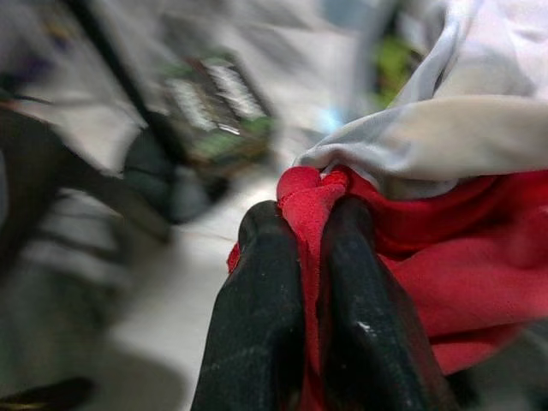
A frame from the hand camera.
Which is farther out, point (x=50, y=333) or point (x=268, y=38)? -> Point (x=268, y=38)
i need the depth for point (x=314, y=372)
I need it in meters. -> 0.067 meters
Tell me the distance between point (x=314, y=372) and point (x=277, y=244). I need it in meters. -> 0.026 meters
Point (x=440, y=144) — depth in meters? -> 0.084 meters
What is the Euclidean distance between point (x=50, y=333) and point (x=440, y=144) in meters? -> 0.986 meters
